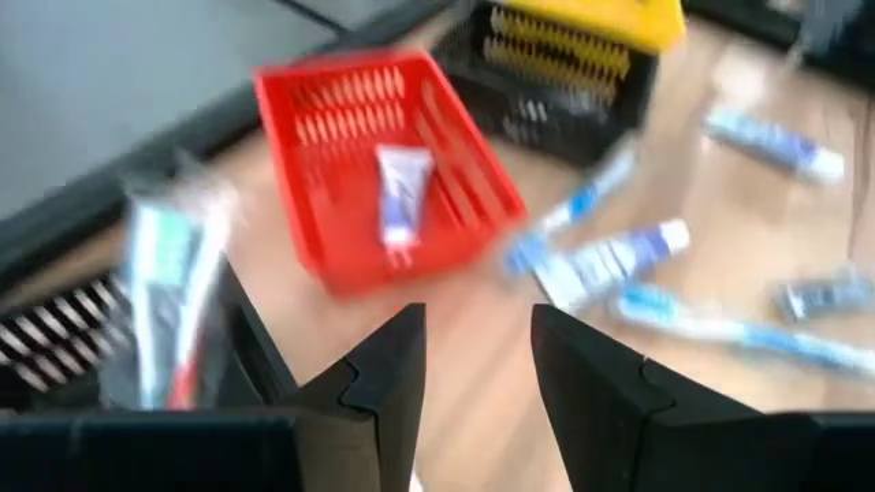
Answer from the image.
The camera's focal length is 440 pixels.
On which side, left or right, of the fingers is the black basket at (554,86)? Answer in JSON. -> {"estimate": "right"}
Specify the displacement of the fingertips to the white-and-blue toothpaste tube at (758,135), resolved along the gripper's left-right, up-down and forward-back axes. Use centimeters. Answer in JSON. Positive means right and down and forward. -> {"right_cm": 25.0, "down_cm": -2.1, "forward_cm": 27.6}
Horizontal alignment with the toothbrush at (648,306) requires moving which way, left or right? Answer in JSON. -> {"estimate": "right"}
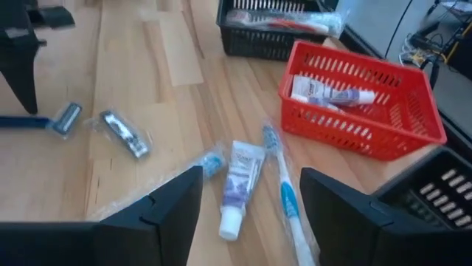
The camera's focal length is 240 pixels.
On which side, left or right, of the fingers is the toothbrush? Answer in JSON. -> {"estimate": "right"}
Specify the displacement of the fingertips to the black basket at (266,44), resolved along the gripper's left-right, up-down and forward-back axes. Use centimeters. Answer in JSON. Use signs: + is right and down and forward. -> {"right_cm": 3.4, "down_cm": -5.5, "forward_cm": 26.2}
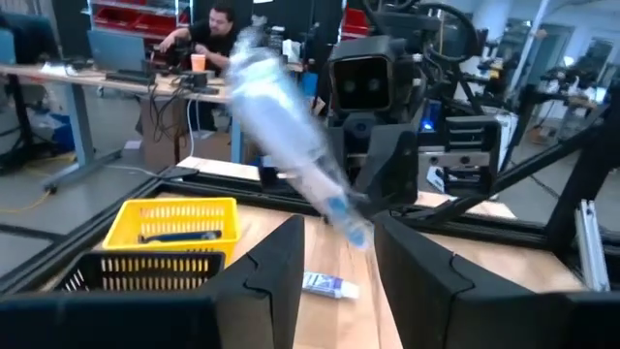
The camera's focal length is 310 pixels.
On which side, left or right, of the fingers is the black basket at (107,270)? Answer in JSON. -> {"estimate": "left"}
